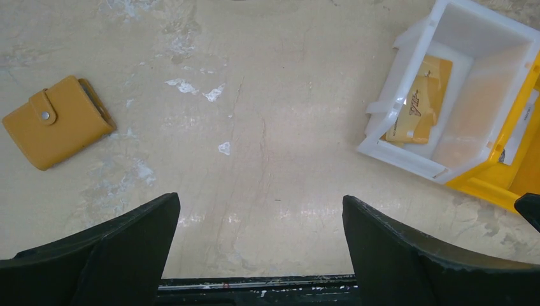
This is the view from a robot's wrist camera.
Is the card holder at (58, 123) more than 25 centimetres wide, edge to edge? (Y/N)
N.
